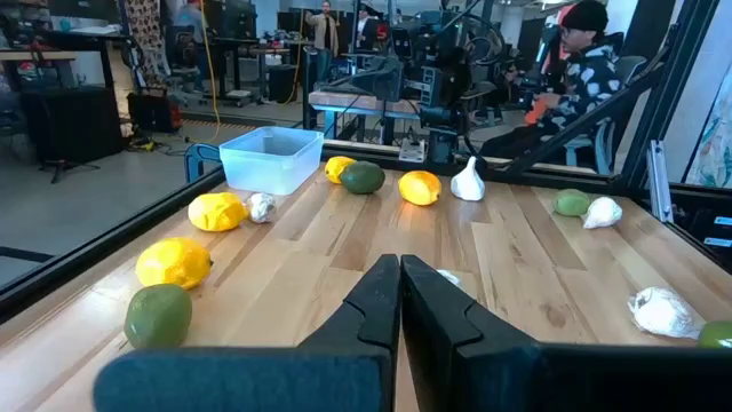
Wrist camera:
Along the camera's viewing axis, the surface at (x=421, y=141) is 0.87 m out.
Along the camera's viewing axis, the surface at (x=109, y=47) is 3.58 m out.
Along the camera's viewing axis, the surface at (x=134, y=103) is 3.87 m out.
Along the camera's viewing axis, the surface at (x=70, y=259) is 0.37 m out.
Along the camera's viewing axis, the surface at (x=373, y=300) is 0.07 m out.
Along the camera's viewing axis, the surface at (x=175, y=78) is 4.99 m out.
